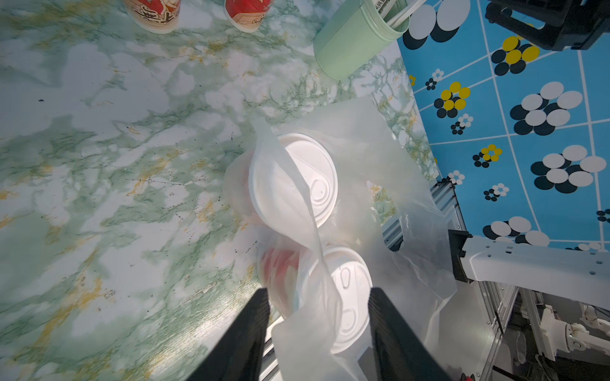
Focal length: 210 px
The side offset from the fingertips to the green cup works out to 7.5 centimetres right.
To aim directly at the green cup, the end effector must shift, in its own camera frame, up.
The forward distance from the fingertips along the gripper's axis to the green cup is 38.5 centimetres.
